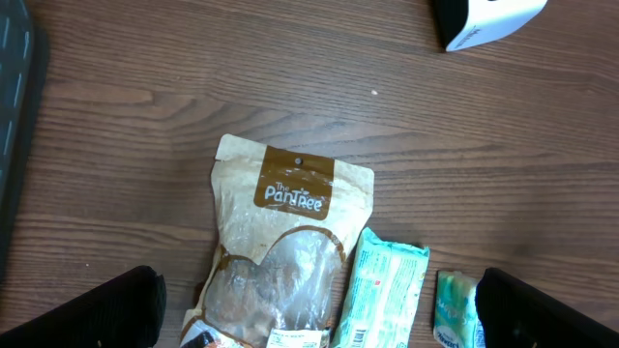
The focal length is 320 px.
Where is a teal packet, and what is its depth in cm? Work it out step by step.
Pixel: (390, 267)
Opposite edges: (349, 287), (417, 305)
Size in the image = sqrt((417 - 349)^2 + (305 - 287)^2) = 70 px
Actual size ≈ 7.3 cm
Distance from the camera = focal length * actual size / size in the image = 320 * 7.3 / 70 = 33.4 cm
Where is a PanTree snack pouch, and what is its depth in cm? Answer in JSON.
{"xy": [295, 197], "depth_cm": 28.7}
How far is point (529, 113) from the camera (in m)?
0.362
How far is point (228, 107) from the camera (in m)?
0.305
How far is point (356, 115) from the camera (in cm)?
32.6
